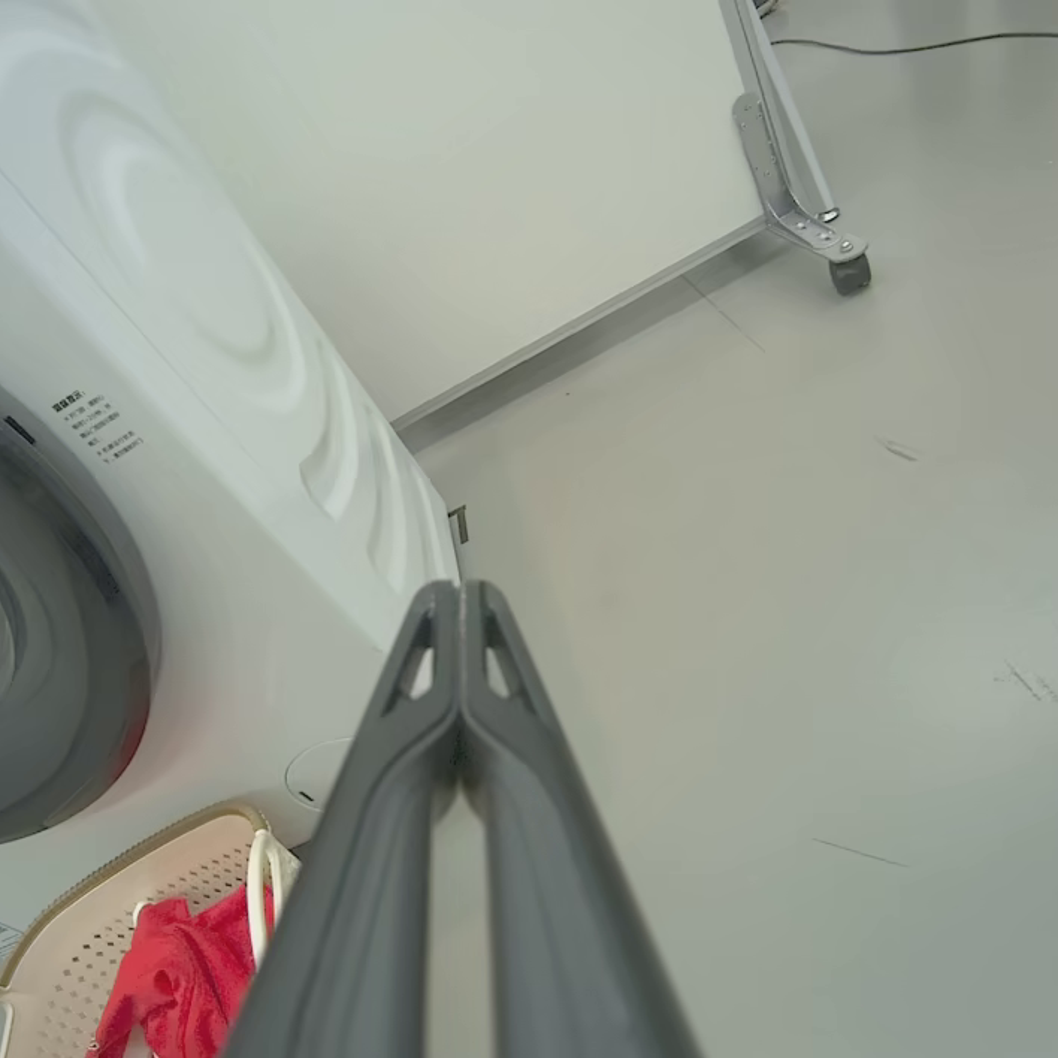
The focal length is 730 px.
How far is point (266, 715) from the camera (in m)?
0.560
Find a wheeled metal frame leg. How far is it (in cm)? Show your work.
Pixel: (771, 132)
Endpoints: (735, 58), (845, 295)
Size in pixels = √((845 - 735)² + (295 - 58)²) = 261 px
Actual size ≈ 28.4 cm
Depth = focal length × actual size / size in pixels = 730 × 28.4 / 261 = 79.4 cm
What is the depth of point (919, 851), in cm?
42.9
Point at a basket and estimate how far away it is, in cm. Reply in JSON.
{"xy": [187, 864], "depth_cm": 60.7}
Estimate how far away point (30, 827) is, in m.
0.556
